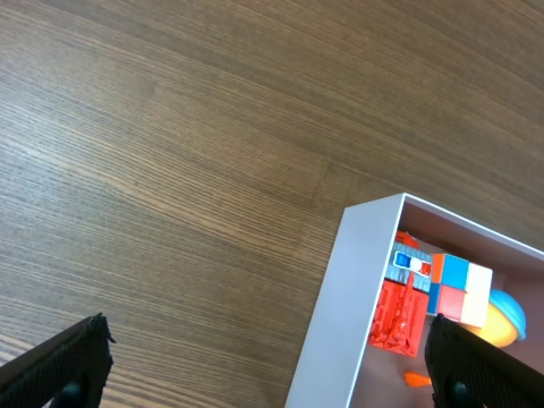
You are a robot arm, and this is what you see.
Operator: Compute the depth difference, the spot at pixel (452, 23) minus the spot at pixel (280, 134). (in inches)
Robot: 2.6 in.
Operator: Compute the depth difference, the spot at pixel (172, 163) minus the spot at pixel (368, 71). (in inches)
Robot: -2.3 in.
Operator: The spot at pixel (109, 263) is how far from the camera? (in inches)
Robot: 11.0 in.
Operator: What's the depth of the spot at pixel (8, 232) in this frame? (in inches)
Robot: 10.5 in.
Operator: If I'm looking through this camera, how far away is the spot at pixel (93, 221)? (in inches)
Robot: 11.1 in.
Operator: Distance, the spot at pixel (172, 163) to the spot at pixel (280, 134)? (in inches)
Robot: 3.8 in.
